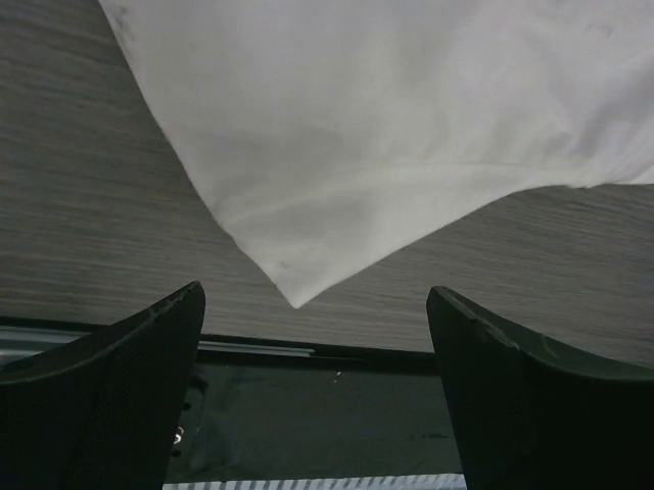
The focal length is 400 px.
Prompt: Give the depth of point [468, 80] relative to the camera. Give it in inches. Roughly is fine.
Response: It's about 8 inches away.

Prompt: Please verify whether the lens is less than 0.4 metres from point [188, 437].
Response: Yes

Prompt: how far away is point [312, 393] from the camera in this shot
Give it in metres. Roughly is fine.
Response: 0.27 metres, roughly.

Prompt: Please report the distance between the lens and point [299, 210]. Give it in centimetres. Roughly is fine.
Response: Close to 21 centimetres.

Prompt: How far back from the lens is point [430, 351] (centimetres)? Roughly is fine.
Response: Its depth is about 28 centimetres.

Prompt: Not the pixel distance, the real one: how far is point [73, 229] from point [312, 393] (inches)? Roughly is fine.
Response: Somewhere around 7 inches.

